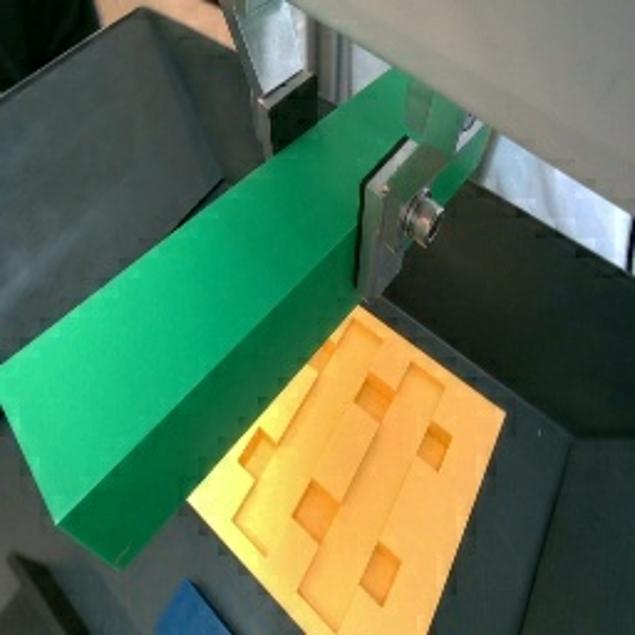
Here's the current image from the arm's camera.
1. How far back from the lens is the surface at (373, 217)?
11.0 cm
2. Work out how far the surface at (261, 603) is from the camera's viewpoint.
36.1 cm
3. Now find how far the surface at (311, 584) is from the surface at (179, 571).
13.6 cm
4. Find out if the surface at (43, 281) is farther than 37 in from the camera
no
